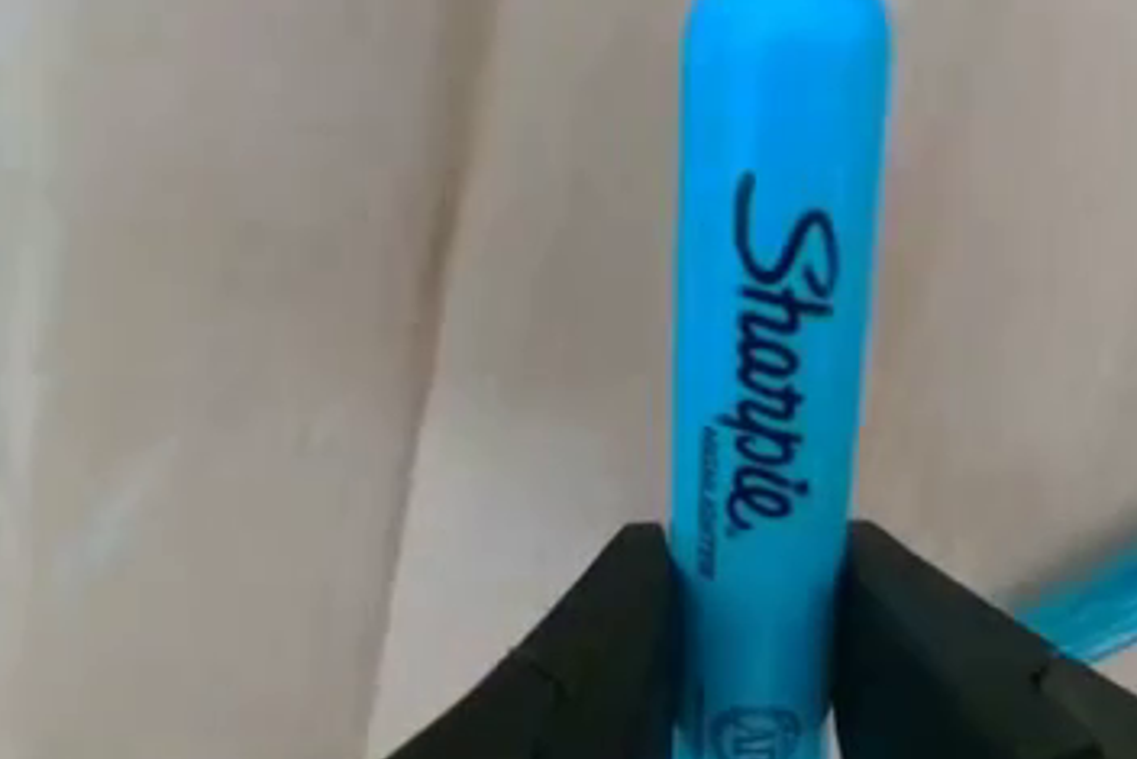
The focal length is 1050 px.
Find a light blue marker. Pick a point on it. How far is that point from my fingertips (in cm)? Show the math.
Where the fingertips would meet: at (757, 579), depth ≈ 11.0 cm
Light blue marker: at (770, 360), depth ≈ 7.8 cm
Forward = object depth − fingertip depth = 7.8 − 11.0 = -3.2 cm
Right of the fingertips ≈ -0.2 cm
Down from the fingertips ≈ -2.2 cm
Straight-line distance = √(forward² + right² + down²) = √((-3.2)² + (-0.2)² + (-2.2)²) = 3.9 cm
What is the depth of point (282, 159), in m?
0.121
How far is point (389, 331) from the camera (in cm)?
13.0
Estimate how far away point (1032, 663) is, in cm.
7.4
